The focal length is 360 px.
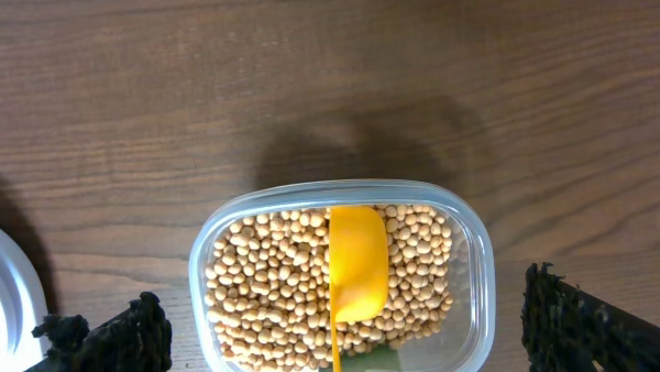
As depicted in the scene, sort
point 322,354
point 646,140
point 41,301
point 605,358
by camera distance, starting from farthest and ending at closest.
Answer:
point 41,301
point 646,140
point 322,354
point 605,358

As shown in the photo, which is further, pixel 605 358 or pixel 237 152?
pixel 237 152

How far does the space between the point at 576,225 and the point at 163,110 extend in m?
0.305

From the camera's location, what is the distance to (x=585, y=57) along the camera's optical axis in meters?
0.234

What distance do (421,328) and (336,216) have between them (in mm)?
93

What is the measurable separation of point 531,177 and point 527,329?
18.4 centimetres

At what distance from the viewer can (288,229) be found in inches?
7.87

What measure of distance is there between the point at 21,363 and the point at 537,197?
1.293ft

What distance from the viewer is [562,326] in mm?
77

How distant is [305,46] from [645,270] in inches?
11.40

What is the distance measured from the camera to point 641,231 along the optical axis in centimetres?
24.9

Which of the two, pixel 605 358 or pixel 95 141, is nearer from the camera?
pixel 605 358

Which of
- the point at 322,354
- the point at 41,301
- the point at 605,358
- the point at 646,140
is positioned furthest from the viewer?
the point at 41,301

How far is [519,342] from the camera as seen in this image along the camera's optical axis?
0.267m

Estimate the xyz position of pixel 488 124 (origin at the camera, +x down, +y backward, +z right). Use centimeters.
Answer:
(-4.2, -24.3, 10.9)

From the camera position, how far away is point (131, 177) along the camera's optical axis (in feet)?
0.856

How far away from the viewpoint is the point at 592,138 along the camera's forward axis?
0.791 feet

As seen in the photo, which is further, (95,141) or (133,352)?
(95,141)

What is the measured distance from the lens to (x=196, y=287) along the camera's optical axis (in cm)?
19.1

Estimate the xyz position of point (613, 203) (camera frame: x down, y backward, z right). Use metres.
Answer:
(0.012, -0.247, 0.199)

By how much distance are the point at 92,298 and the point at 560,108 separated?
1.217 feet

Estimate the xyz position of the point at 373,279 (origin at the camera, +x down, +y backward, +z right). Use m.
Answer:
(0.051, -0.196, 0.024)

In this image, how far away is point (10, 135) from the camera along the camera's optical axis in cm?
26.0
